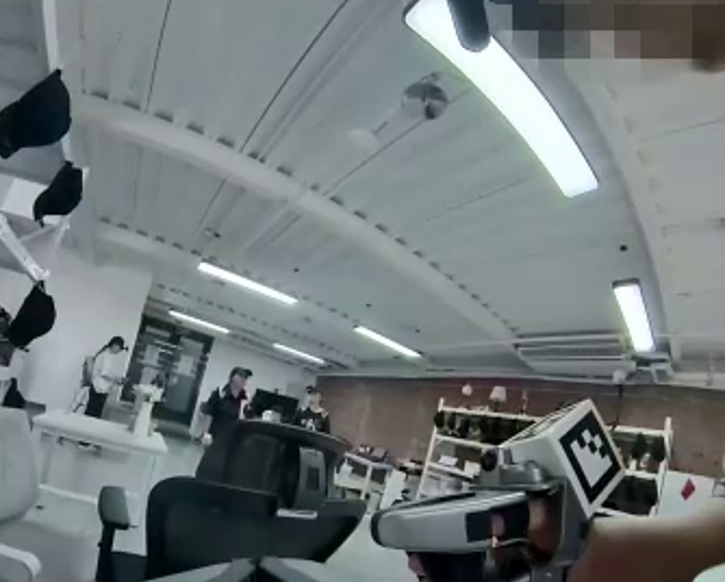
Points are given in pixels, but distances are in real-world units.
Straight-line distance, the spot at pixel (33, 315) to the spot at pixel (506, 261): 3.41 metres.
Straight-line distance, the spot at pixel (218, 250) to the spot at pixel (539, 409): 4.46 metres.
Straight-line distance, the spot at pixel (261, 381) to the spot at pixel (161, 281): 1.94 metres.
